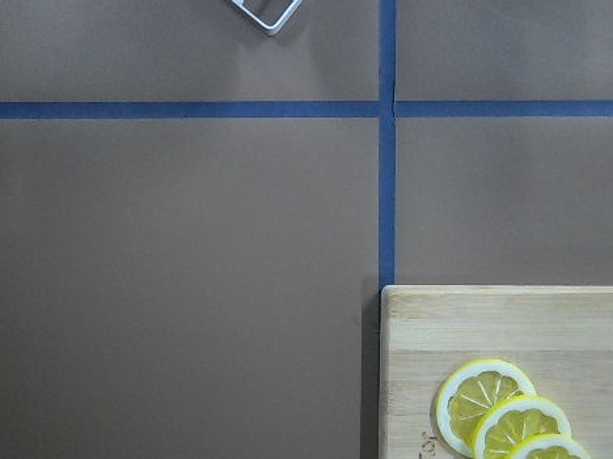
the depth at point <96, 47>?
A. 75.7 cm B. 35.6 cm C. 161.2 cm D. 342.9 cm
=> B.
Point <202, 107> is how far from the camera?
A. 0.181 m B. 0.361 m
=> B.
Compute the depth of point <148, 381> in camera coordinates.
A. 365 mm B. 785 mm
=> A.
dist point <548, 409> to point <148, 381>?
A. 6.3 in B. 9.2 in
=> B.
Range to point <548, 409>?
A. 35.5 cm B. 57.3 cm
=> A.
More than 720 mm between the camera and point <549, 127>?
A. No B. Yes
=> A.
